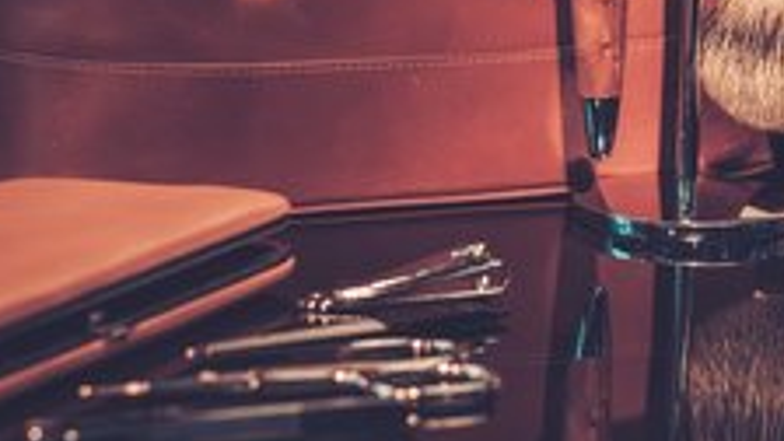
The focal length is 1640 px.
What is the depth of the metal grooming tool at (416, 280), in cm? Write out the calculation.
Opposite edges: (298, 314), (504, 262)
Physical size across the line of sight ~ 7.9 cm
Size in the image = sqrt((504 - 298)**2 + (314 - 262)**2) = 212 px
Distance = focal length * physical size / size in the image = 1640 * 7.9 / 212 = 61.1 cm
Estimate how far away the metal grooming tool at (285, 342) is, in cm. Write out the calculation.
Opposite edges: (186, 361), (382, 322)
Physical size across the line of sight ~ 6.6 cm
Size in the image = sqrt((382 - 186)**2 + (361 - 322)**2) = 200 px
Distance = focal length * physical size / size in the image = 1640 * 6.6 / 200 = 54.1 cm
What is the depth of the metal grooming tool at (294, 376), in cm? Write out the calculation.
Opposite edges: (79, 393), (489, 369)
Physical size across the line of sight ~ 12.7 cm
Size in the image = sqrt((489 - 79)**2 + (393 - 369)**2) = 411 px
Distance = focal length * physical size / size in the image = 1640 * 12.7 / 411 = 50.7 cm
